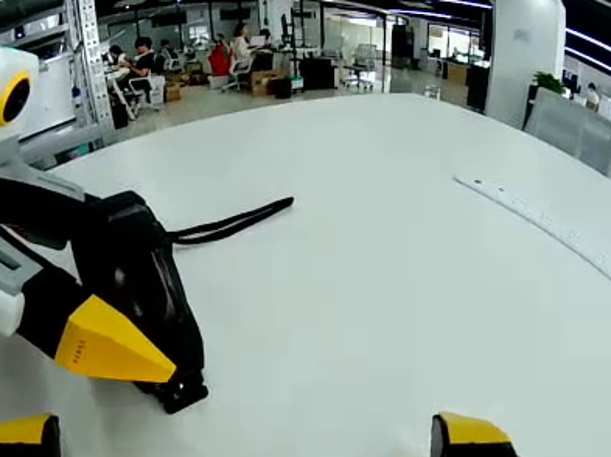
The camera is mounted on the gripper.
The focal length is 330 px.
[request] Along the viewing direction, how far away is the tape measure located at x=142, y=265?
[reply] 0.126 m
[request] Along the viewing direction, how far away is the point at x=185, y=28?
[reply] 5.186 m
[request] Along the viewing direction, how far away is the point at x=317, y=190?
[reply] 0.334 m
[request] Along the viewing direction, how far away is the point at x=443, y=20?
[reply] 4.882 m
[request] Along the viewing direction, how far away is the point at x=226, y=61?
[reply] 4.380 m
